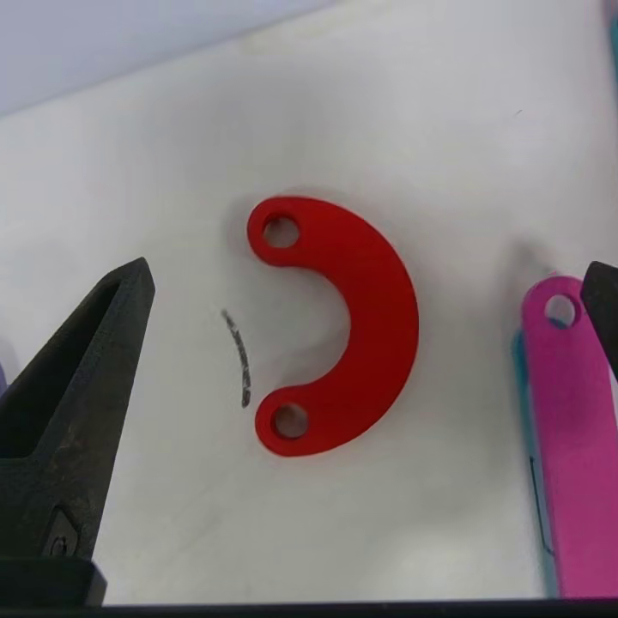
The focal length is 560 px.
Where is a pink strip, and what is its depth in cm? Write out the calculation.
Location: (566, 363)
Edge pixels: (538, 445), (617, 433)
Size in pixels = sqrt((617 - 538)^2 + (445 - 433)^2) = 80 px
Real size: about 2.1 cm
Distance = focal length * real size / size in pixels = 560 * 2.1 / 80 = 14.7 cm
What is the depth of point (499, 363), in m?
0.155
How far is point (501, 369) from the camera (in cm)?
15.5
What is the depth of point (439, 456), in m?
0.152
